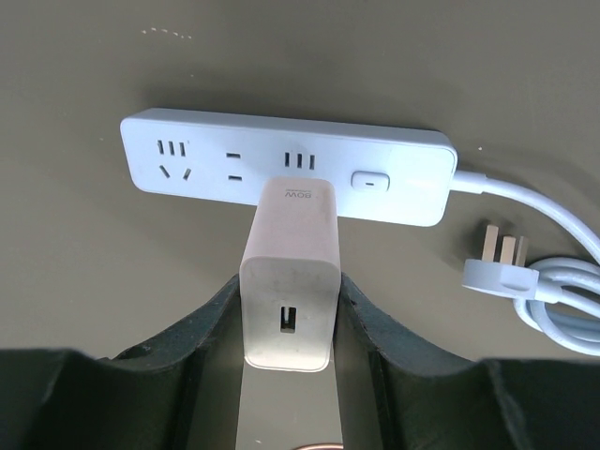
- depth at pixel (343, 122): 0.20 m
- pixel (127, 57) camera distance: 0.20 m
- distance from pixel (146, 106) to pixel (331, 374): 0.24 m
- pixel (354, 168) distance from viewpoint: 0.18 m
